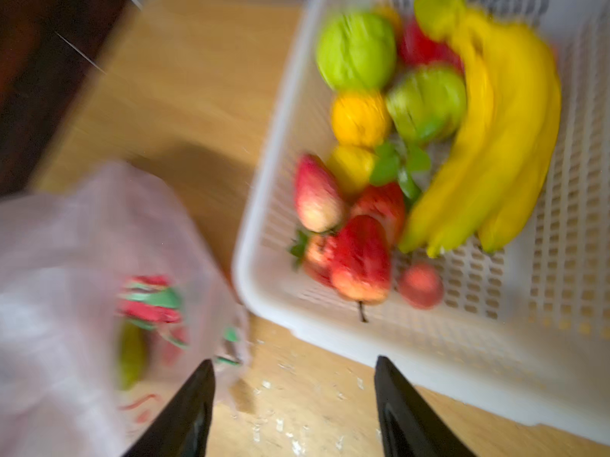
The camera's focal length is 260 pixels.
1. To widen the gripper's gap from the glossy red fruit at (419, 283), is a move to the left or to the right needed?
Left.
2. Toward the glossy red fruit at (419, 283), does the large pink-red fruit at (381, 203) need to move up or down in the image?
Down.
3. If we want the gripper farther from the large pink-red fruit at (381, 203), do we nudge it right or left?
Left.
